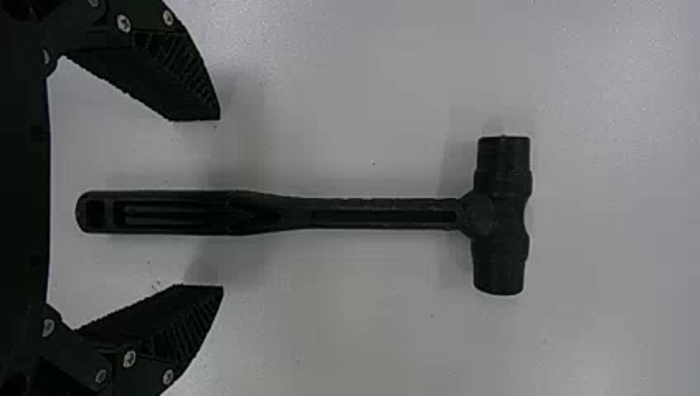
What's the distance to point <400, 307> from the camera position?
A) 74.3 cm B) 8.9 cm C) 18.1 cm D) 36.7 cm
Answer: C) 18.1 cm
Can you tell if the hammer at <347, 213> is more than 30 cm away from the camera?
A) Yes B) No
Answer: B) No
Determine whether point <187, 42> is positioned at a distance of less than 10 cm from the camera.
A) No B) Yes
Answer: A) No
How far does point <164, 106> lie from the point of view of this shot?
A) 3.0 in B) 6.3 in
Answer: B) 6.3 in
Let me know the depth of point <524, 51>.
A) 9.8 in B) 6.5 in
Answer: B) 6.5 in
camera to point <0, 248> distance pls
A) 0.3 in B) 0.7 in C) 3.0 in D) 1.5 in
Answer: C) 3.0 in
